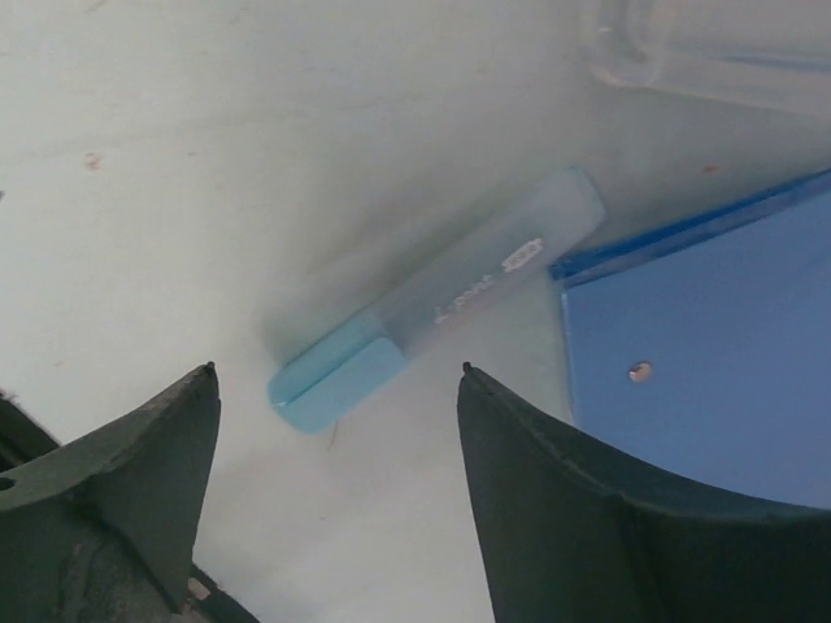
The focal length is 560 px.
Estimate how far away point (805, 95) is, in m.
0.17
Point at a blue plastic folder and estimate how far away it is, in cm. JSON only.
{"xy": [726, 310], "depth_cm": 18.0}
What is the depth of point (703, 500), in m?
0.07
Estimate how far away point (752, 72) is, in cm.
16.3
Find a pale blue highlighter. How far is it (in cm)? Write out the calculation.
Location: (352, 362)
Opposite edges: (282, 414), (593, 186)
Span in the image = sqrt((593 - 282)^2 + (414 - 186)^2) = 386 px
Actual span: about 12.1 cm
Depth = focal length * actual span / span in the image = 560 * 12.1 / 386 = 17.6 cm
